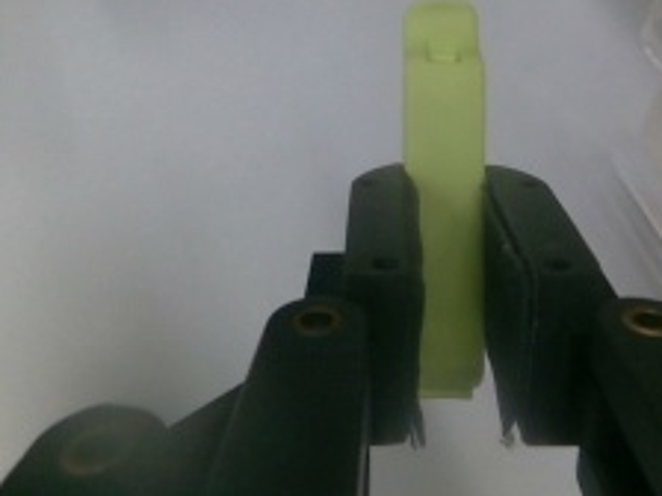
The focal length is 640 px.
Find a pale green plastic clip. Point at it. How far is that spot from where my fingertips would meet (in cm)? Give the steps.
Where the fingertips would meet: pixel (437, 216), depth ≈ 11.2 cm
Pale green plastic clip: pixel (444, 104), depth ≈ 8.7 cm
Ahead = object depth - fingertip depth = 8.7 - 11.2 = -2.5 cm
Right of the fingertips ≈ -0.1 cm
Down from the fingertips ≈ -1.7 cm
Straight-line distance = √(ahead² + right² + down²) = √((-2.5)² + (-0.1)² + (-1.7)²) = 3.0 cm
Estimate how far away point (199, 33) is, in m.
0.28
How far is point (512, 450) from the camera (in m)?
0.20
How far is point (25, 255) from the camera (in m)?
0.24
